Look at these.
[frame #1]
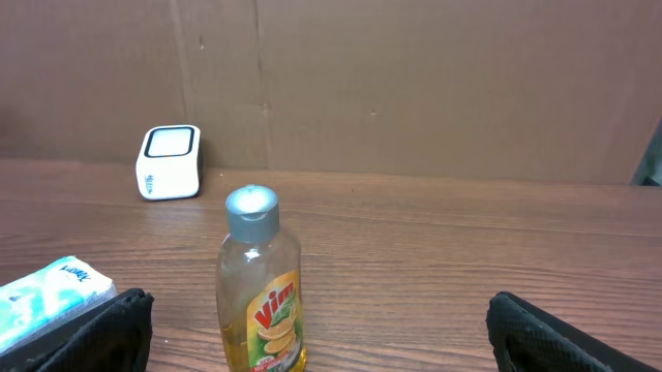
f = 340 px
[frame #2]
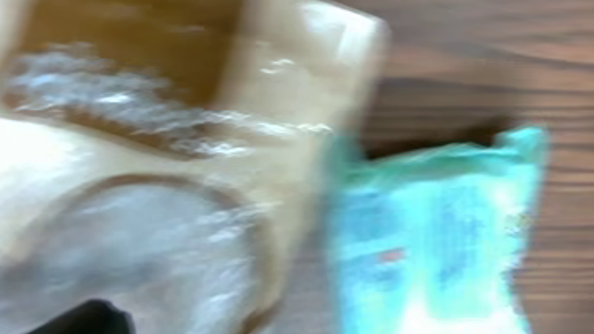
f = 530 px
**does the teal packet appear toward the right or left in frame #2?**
right

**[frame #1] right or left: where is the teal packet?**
left

